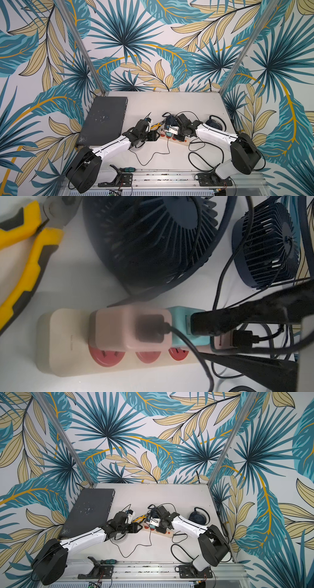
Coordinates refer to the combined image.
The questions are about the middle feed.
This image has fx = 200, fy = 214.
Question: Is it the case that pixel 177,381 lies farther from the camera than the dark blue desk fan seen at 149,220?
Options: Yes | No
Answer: Yes

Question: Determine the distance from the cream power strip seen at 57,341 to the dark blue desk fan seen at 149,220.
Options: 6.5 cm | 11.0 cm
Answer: 11.0 cm

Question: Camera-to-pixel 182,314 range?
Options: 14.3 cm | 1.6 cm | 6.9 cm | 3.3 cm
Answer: 14.3 cm

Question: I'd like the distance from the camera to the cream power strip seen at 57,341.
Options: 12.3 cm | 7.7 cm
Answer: 12.3 cm

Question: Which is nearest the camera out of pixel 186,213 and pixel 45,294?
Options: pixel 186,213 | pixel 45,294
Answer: pixel 45,294

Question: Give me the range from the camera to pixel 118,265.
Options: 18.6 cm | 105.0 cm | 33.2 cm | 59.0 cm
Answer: 18.6 cm

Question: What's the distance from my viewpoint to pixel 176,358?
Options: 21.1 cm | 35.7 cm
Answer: 21.1 cm

